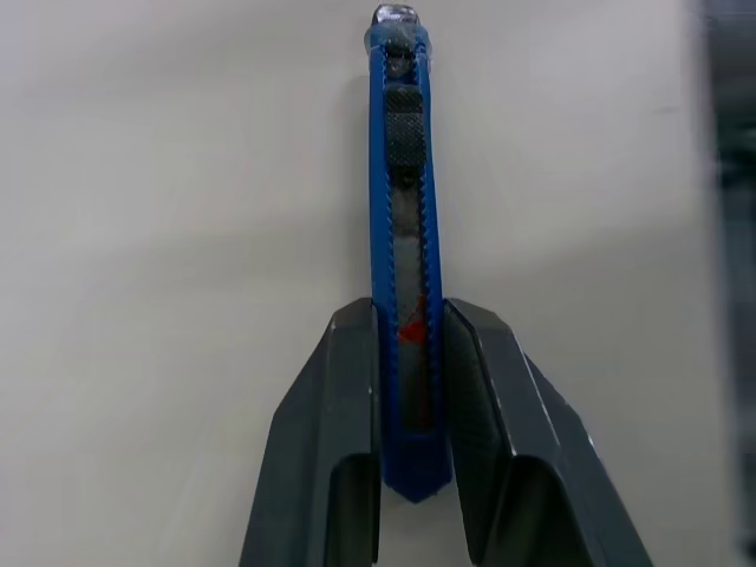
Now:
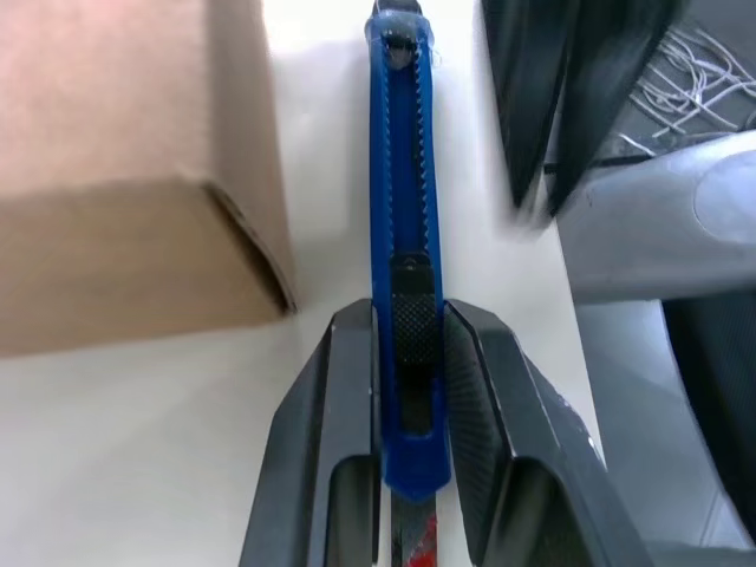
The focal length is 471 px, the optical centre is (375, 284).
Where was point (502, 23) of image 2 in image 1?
out of view
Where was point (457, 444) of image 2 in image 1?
on the gripper
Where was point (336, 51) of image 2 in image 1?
out of view
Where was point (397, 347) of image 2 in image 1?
moved
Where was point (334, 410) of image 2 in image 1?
moved
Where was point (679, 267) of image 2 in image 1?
out of view
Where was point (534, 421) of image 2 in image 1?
on the gripper
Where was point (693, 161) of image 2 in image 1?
out of view
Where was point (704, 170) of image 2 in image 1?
out of view
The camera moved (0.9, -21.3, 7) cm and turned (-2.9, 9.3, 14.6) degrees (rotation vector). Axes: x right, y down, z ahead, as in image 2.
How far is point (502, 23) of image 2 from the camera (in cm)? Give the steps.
Match in image 1: out of view, so can't triangulate
Depth by eye ≈ 8.1 cm
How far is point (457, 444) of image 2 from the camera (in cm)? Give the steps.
Match in image 1: it moves with the camera, so can't triangulate
Depth by eye ≈ 7.6 cm
